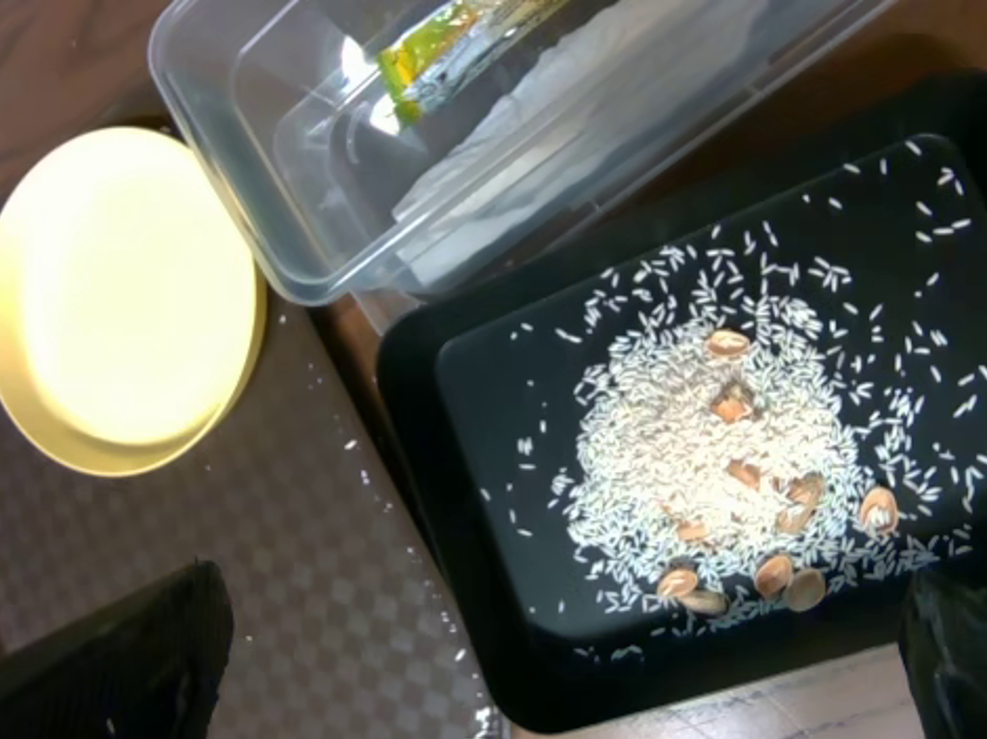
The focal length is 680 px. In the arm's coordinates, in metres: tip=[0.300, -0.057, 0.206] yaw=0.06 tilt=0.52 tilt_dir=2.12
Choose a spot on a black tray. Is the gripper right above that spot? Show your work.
Black tray: at (967, 116)
Spot straight below the gripper: (682, 468)
Offset right in the image: about 0.110 m
Offset up in the image: about 0.141 m
Image right, in the arm's axes = (cos(yaw), sin(yaw)) = (cos(0.06), sin(0.06)) = (0.998, 0.060)
Image up, in the arm's axes = (-sin(yaw), cos(yaw)) = (-0.060, 0.998)
Move = offset right * image right + offset up * image up = 0.110 * (0.998, 0.060) + 0.141 * (-0.060, 0.998) = (0.101, 0.147) m
Goal = tip + move = (0.300, -0.057) + (0.101, 0.147) = (0.401, 0.090) m
Distance to move = sqrt(0.101^2 + 0.147^2) = 0.178 m
Lined up (within 0.02 m)? 0.178 >= 0.02, so no
